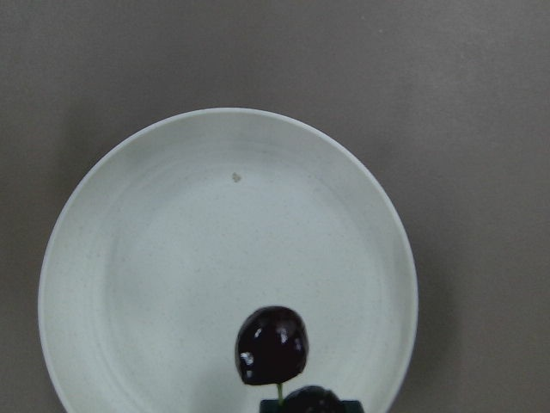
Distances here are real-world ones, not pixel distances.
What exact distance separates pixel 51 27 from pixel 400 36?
23.6 cm

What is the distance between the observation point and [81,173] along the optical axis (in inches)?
10.02

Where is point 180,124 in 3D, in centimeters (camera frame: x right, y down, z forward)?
(-5.4, -4.6, 22.6)

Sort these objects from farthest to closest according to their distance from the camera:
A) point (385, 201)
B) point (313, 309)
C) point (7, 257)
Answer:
point (7, 257) > point (313, 309) > point (385, 201)

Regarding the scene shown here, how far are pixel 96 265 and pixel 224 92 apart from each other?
131mm

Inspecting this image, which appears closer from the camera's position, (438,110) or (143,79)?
(438,110)

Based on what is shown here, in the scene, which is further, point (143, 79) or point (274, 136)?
point (143, 79)

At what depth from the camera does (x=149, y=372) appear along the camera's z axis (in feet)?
0.736

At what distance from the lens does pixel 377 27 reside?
0.832 ft

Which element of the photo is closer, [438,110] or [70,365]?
[70,365]

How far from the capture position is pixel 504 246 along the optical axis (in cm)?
22.5

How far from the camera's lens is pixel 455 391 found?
21.4 cm

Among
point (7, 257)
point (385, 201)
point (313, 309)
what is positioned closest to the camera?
point (385, 201)

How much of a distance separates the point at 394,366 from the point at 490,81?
17.7 centimetres

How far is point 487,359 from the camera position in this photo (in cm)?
21.6

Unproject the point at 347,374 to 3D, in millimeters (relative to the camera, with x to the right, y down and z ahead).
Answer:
(38, 90, 212)

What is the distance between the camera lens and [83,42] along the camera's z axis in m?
0.270

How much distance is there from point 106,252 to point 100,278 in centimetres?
1.5

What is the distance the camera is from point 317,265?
22.7 cm

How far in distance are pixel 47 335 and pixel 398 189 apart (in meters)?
0.210

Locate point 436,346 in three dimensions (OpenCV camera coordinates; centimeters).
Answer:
(8.8, 7.8, 21.9)

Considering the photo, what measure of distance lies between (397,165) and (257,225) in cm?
9.1

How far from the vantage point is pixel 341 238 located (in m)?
0.226
